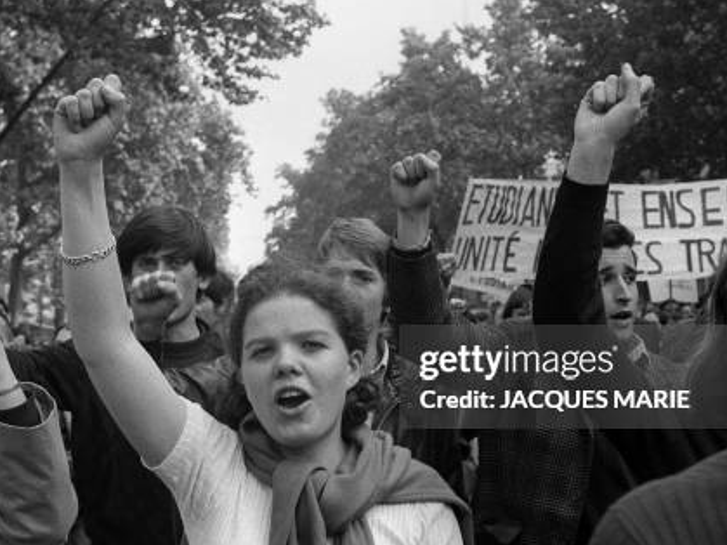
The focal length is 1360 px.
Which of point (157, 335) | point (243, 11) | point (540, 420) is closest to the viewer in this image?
point (540, 420)

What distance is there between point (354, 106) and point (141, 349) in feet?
95.5

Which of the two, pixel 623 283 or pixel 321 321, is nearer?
pixel 321 321

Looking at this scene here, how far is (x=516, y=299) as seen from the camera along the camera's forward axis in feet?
22.0

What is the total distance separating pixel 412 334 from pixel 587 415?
61cm

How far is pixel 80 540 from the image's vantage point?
369 centimetres

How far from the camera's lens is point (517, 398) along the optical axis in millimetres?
3239

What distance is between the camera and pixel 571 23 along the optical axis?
20.4m

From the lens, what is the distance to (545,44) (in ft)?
76.0

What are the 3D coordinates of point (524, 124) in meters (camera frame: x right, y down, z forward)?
(3.14, -2.89, 26.58)

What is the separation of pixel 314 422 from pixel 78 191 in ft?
1.99

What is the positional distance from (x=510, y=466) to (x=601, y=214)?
0.79m

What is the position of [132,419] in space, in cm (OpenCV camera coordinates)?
(-41, 26, 240)

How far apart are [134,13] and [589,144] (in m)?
13.8

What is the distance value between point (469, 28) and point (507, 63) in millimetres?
5788

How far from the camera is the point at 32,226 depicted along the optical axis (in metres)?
38.8

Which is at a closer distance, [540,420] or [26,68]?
[540,420]

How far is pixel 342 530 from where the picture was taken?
2415mm

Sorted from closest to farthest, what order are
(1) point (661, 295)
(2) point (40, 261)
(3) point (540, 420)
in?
(3) point (540, 420), (1) point (661, 295), (2) point (40, 261)

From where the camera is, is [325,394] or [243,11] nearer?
[325,394]

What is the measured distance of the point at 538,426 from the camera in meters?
3.19

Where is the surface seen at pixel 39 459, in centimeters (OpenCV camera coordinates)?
(-57, 33, 237)

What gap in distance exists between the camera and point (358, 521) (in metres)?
2.43
